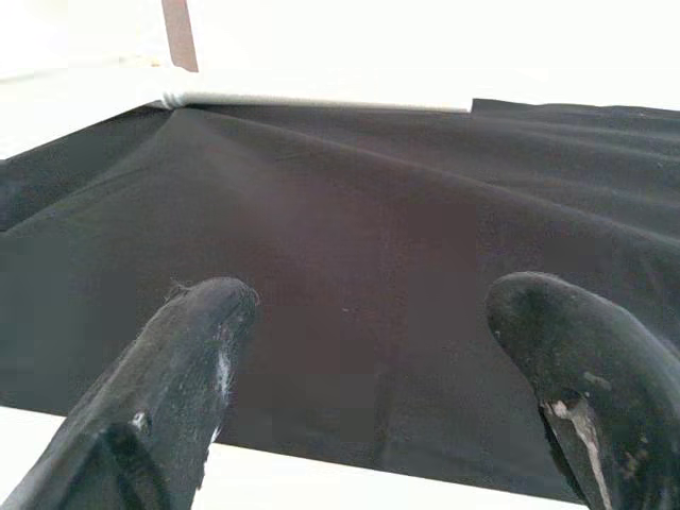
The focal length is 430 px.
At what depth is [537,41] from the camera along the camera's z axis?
23.11 inches

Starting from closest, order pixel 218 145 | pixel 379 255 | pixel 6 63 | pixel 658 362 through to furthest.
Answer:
pixel 658 362, pixel 379 255, pixel 6 63, pixel 218 145

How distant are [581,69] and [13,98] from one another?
2.137 feet

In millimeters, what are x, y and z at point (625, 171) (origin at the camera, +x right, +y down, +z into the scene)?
(247, -67, 371)

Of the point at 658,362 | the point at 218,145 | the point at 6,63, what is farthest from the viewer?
the point at 218,145

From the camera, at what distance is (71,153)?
0.369 meters

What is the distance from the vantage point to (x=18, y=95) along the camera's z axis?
1.084 feet

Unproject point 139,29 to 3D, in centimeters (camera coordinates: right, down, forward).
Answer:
(-22.7, -24.7, 48.2)

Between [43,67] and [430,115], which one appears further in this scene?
[430,115]

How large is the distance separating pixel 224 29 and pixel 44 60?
0.329 meters

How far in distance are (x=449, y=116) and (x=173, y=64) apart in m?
0.383

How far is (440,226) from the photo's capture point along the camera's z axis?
0.277 meters

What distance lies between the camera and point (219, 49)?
638 mm

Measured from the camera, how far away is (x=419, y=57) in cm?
61.5

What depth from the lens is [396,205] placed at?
0.300 meters

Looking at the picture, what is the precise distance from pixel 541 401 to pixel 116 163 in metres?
0.376

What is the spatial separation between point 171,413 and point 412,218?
0.240 metres

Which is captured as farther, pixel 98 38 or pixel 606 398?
pixel 98 38

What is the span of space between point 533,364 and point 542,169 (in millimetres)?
334

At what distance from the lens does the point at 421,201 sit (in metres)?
0.303

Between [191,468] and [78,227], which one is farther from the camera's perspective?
[78,227]

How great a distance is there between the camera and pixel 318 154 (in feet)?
1.252

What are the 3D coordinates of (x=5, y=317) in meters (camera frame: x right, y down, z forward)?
(-0.152, 0.031, 0.193)
